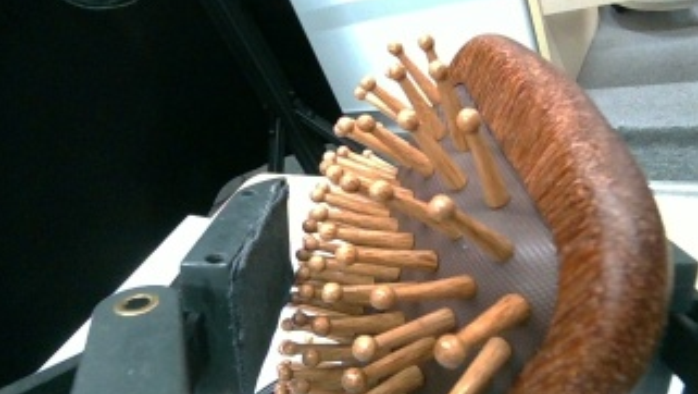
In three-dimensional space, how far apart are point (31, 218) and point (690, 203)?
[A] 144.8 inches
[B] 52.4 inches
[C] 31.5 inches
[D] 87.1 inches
[B] 52.4 inches
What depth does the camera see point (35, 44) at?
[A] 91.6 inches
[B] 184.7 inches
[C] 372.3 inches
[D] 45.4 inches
[D] 45.4 inches
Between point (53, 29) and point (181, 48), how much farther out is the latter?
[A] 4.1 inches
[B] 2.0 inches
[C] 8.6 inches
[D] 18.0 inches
[C] 8.6 inches
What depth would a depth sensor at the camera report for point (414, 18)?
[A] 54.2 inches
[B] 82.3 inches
[A] 54.2 inches
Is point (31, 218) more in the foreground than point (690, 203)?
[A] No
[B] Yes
[A] No
